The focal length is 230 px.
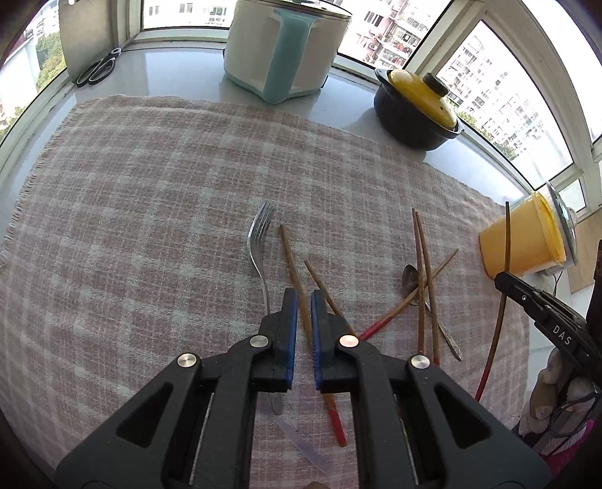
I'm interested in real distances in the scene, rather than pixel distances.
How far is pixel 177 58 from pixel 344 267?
456mm

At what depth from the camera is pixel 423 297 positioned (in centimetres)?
21.5

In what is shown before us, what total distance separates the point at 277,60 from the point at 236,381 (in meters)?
0.27

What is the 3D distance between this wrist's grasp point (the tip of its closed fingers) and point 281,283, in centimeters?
6.7

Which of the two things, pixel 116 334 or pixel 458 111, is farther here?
pixel 458 111

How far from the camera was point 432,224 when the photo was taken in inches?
11.18

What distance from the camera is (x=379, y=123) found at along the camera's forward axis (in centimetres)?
34.6

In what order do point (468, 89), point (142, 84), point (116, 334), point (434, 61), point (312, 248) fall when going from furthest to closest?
point (468, 89), point (434, 61), point (142, 84), point (312, 248), point (116, 334)

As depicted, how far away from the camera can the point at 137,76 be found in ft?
0.80

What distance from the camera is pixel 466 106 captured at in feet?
1.44

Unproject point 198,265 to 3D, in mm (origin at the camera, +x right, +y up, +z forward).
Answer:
(-86, -23, 179)

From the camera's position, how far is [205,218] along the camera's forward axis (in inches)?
7.68

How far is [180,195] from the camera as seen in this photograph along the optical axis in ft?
0.64

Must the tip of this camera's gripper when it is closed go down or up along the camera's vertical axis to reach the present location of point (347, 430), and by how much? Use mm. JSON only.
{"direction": "down", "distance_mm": 143}

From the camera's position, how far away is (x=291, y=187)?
0.23 meters

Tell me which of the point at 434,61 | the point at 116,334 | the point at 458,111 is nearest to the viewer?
the point at 116,334

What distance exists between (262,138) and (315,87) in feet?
0.46

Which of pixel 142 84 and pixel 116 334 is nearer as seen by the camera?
pixel 116 334

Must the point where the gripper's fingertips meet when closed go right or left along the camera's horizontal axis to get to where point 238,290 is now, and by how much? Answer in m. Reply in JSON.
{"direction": "left", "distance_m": 0.051}

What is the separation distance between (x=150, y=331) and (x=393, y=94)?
41.4cm

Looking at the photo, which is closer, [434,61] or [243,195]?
[243,195]

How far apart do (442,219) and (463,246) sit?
5.6cm

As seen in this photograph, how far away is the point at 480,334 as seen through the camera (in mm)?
243

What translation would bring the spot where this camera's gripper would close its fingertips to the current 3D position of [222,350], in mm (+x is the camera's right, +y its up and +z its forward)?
(-62, -54, 28)

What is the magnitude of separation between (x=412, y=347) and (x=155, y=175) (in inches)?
12.59

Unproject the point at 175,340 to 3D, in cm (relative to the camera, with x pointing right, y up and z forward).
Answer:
(-9.9, -8.1, 14.9)

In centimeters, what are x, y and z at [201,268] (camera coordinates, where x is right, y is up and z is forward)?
(-8.3, -2.6, 17.8)
